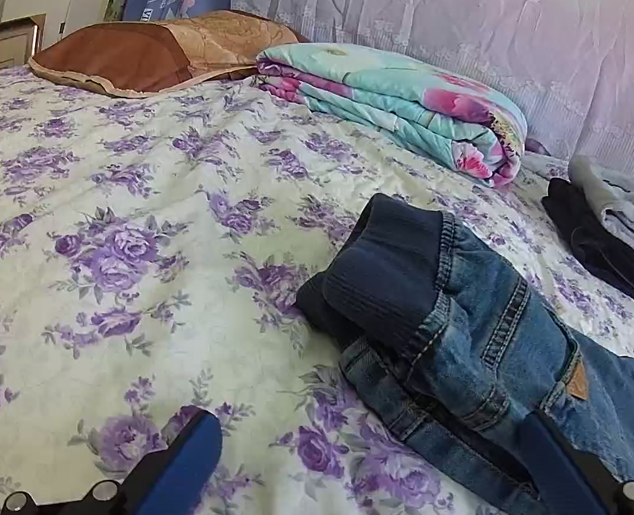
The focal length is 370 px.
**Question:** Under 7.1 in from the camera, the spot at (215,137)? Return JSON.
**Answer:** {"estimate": false}

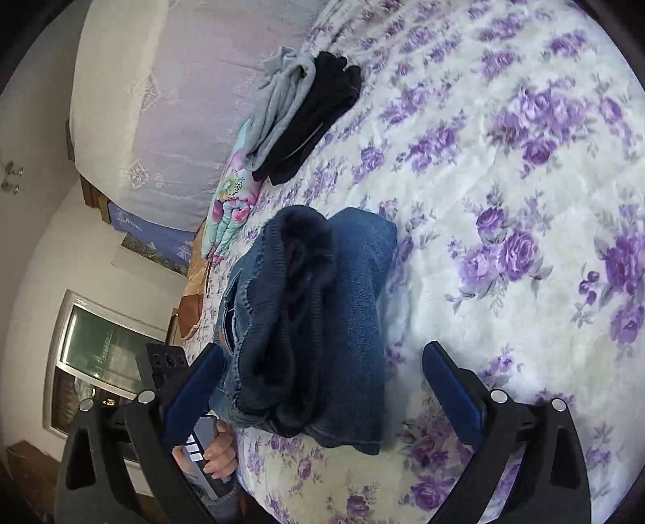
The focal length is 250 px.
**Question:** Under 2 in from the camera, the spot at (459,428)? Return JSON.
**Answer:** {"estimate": false}

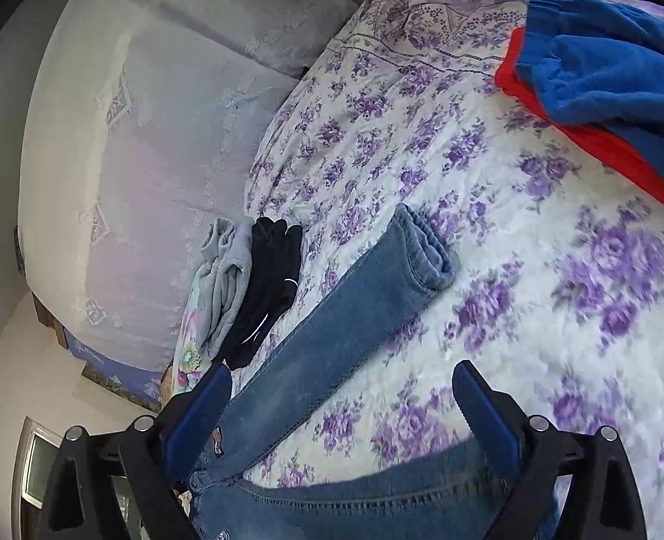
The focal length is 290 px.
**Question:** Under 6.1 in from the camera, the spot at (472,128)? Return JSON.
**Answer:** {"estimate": false}

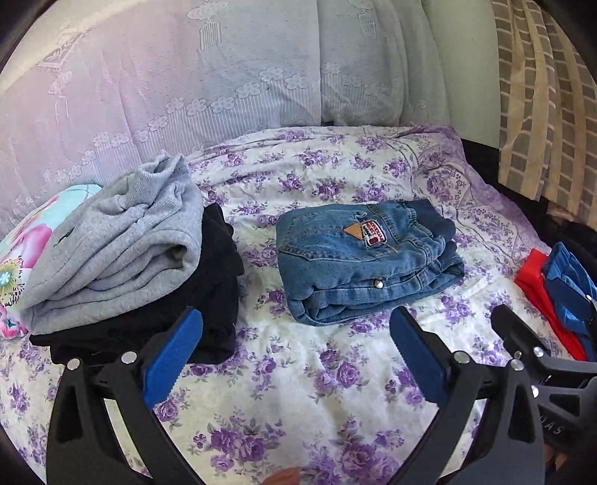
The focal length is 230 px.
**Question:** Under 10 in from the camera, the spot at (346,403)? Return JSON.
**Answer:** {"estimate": true}

